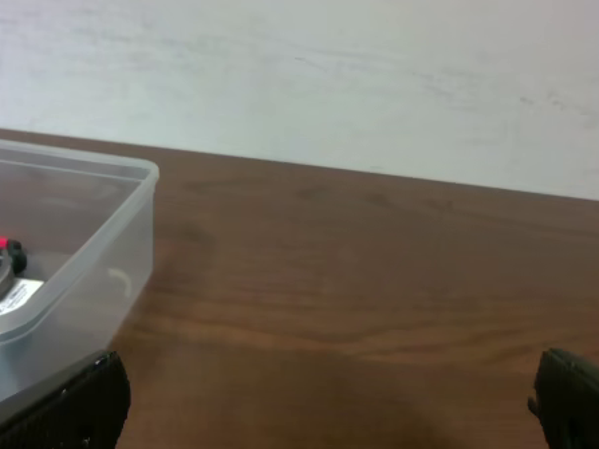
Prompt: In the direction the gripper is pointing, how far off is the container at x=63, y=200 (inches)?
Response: Approx. 10.2 inches

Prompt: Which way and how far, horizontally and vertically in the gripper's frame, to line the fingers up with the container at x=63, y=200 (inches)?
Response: 8.5 inches to the left, then 2.2 inches down

